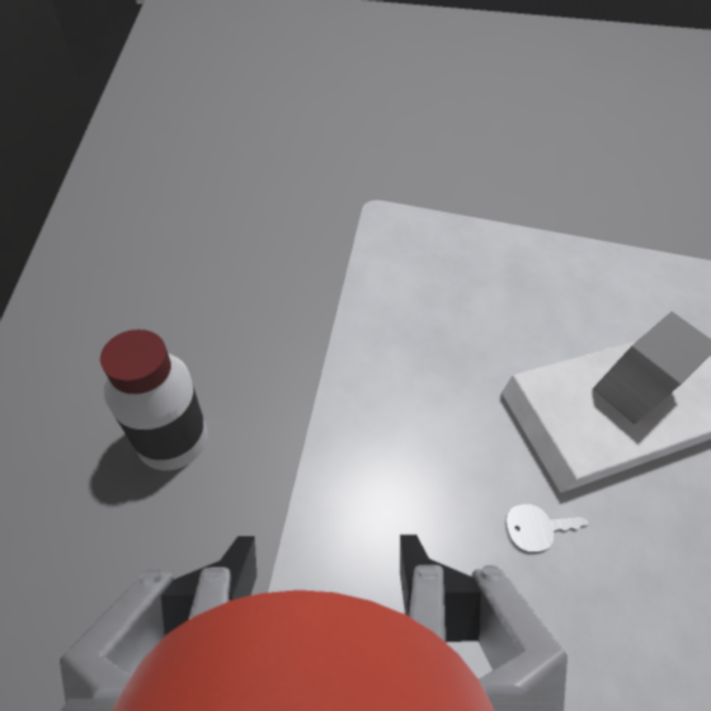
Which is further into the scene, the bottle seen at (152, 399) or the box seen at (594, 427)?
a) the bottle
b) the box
b

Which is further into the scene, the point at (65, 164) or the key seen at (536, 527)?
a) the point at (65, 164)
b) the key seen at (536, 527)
a

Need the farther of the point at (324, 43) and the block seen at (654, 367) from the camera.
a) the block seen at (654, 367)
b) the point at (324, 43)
b

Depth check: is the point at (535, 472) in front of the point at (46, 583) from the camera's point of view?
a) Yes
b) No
b

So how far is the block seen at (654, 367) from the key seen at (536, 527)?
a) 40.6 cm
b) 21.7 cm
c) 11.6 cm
c

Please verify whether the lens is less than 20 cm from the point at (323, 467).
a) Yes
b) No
b

